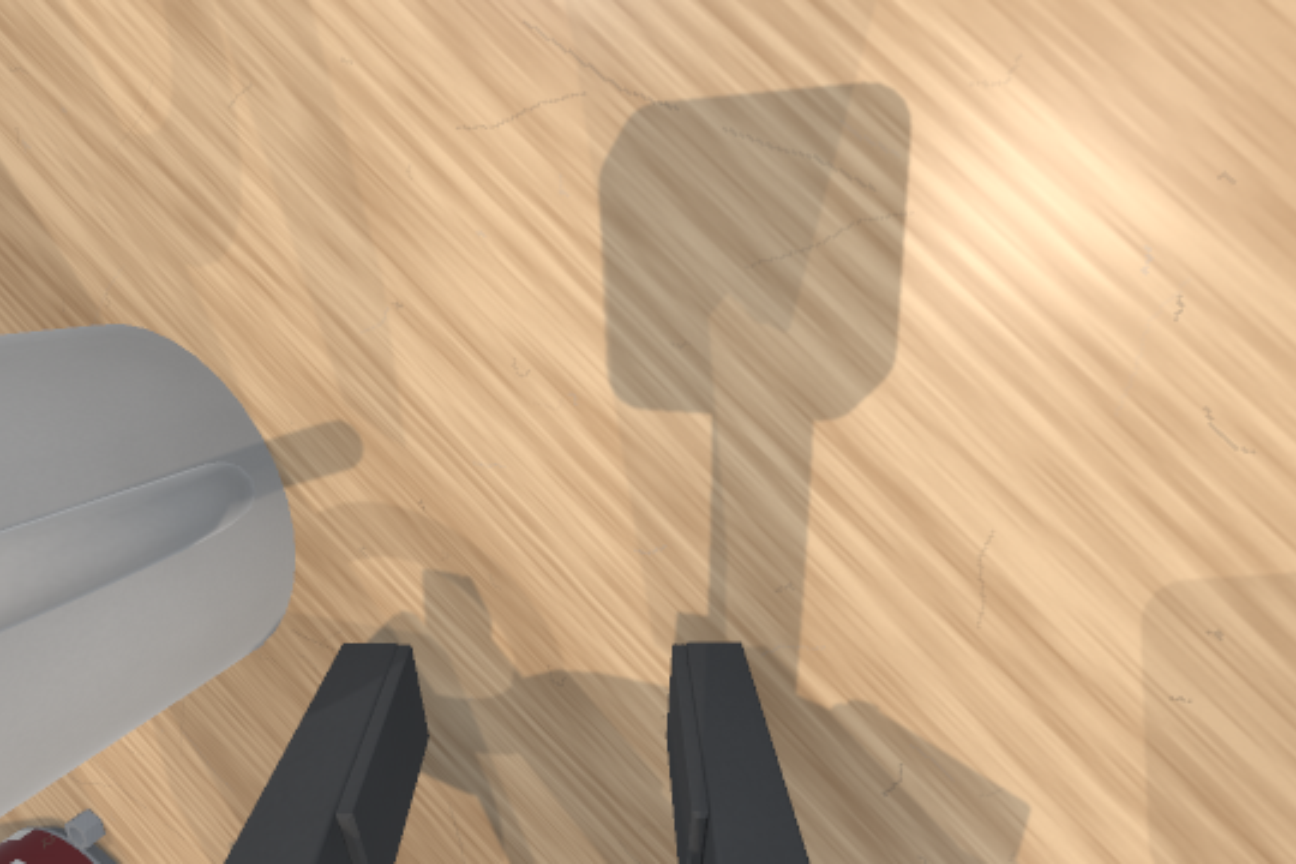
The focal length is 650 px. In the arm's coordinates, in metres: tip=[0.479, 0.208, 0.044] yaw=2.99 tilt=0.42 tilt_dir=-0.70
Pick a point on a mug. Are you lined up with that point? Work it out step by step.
Mug: pixel (3, 466)
Going straight down, the gripper lands at: (582, 639)
Offset right in the image ≈ -0.077 m
Offset up in the image ≈ 0.038 m
Image right, in the arm's axes = (cos(yaw), sin(yaw)) = (cos(2.99), sin(2.99)) = (-0.989, 0.151)
Image up, in the arm's axes = (-sin(yaw), cos(yaw)) = (-0.151, -0.989)
Move = offset right × image right + offset up × image up = -0.077 × (-0.989, 0.151) + 0.038 × (-0.151, -0.989) = (0.070, -0.049) m
Target = tip + move = (0.479, 0.208) + (0.070, -0.049) = (0.549, 0.159) m
Distance to move = √(0.070² + (-0.049)²) = 0.085 m
Lined up (within 0.02 m)? 0.085 ≥ 0.02, so no
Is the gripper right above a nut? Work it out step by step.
Nut: pixel (85, 829)
Going straight down, the gripper lands at: (582, 639)
Offset right in the image ≈ -0.165 m
Offset up in the image ≈ -0.103 m
Image right, in the arm's axes = (cos(yaw), sin(yaw)) = (cos(2.99), sin(2.99)) = (-0.989, 0.151)
Image up, in the arm's axes = (-sin(yaw), cos(yaw)) = (-0.151, -0.989)
Move = offset right × image right + offset up × image up = -0.165 × (-0.989, 0.151) + (-0.103) × (-0.151, -0.989) = (0.179, 0.077) m
Target = tip + move = (0.479, 0.208) + (0.179, 0.077) = (0.658, 0.285) m
Distance to move = √(0.179² + 0.077²) = 0.195 m
Lined up (within 0.02 m)? 0.195 ≥ 0.02, so no
